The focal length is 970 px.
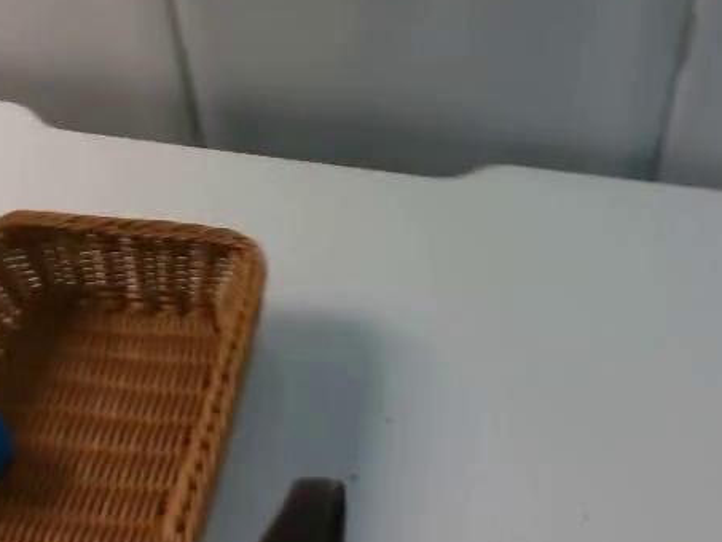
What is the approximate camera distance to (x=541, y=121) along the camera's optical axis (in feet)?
2.677

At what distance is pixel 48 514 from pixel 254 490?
0.113 m

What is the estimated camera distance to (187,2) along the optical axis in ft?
2.609

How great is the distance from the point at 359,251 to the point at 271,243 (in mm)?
66

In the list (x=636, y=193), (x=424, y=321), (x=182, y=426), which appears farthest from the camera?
(x=636, y=193)

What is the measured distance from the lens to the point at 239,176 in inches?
31.11

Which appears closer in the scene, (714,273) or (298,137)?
(714,273)

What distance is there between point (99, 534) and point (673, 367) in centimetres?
38.3

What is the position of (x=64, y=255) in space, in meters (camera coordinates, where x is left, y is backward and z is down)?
(0.193, -0.641, -0.010)

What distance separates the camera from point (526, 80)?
790 mm

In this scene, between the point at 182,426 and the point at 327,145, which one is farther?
the point at 327,145

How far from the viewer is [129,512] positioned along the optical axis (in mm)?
542

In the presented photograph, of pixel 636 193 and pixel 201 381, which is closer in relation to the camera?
pixel 201 381

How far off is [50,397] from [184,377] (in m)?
0.080

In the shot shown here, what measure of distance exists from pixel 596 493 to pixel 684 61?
360 millimetres

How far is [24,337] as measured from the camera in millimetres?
635

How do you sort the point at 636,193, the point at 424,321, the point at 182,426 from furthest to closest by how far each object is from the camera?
1. the point at 636,193
2. the point at 424,321
3. the point at 182,426

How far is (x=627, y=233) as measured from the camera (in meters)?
0.760

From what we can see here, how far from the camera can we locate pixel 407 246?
28.99 inches

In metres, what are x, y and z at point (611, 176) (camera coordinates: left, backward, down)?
(-0.218, -0.844, -0.083)

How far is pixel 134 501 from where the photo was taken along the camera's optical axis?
547 mm

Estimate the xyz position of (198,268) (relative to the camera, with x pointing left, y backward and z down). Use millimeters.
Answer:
(105, -633, -1)

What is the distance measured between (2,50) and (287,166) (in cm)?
28.1
